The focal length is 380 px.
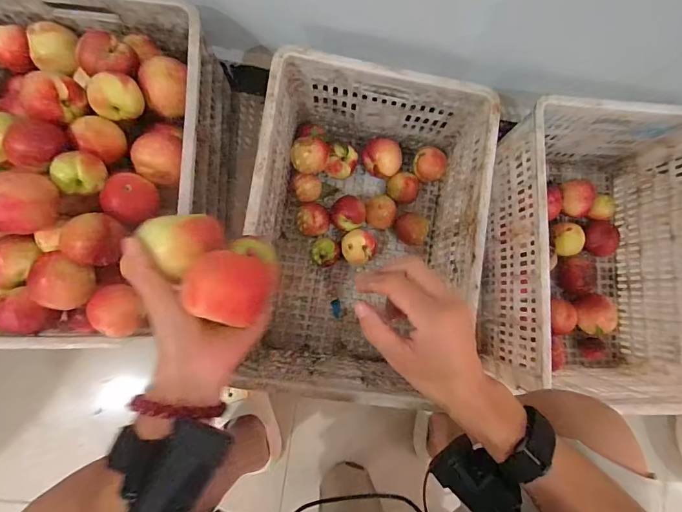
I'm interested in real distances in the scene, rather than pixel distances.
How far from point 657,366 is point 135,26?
1076mm

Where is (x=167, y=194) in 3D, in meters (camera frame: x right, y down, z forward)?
(-0.236, -0.085, 0.558)

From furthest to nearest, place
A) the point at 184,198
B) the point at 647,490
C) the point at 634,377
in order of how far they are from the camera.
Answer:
the point at 634,377 > the point at 184,198 > the point at 647,490

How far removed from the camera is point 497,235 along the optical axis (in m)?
0.720

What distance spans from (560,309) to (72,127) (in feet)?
2.807

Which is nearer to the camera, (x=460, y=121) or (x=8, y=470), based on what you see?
(x=460, y=121)

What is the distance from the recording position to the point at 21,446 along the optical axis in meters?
0.751

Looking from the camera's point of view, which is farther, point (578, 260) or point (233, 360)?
point (578, 260)

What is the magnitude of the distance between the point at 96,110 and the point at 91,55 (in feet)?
0.250

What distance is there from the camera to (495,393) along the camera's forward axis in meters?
0.292

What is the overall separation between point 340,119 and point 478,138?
0.264m

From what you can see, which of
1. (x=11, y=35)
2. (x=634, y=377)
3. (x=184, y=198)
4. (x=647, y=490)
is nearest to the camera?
(x=647, y=490)

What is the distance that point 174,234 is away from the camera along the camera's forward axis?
342 mm

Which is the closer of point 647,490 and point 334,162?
point 647,490

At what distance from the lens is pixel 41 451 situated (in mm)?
753

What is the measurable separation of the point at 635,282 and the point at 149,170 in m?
0.910

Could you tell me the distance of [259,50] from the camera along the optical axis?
71.7cm

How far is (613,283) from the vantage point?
0.796 m

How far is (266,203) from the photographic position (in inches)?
22.47

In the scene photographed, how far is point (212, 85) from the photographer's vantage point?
651mm

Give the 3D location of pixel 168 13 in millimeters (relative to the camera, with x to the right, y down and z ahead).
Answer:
(-242, -345, 574)

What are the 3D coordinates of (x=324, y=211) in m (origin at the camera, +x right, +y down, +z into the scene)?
(-0.029, -0.089, 0.763)

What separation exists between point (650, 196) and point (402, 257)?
1.671 feet
